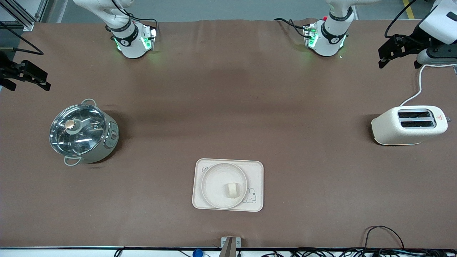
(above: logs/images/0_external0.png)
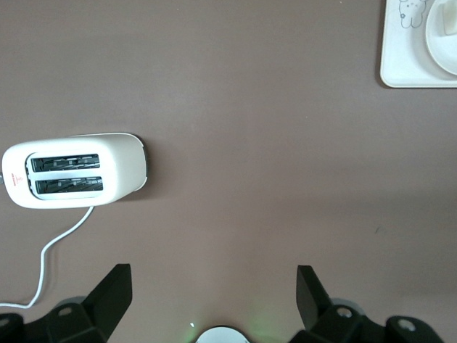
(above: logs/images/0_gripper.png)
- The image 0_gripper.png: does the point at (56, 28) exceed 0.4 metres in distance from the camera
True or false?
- True.
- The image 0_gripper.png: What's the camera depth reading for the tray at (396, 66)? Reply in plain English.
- The tray at (396, 66) sits about 0.594 metres away.
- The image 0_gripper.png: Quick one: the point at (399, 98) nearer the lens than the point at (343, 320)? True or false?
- False.
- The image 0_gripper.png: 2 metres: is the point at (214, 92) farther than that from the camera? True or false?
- False.
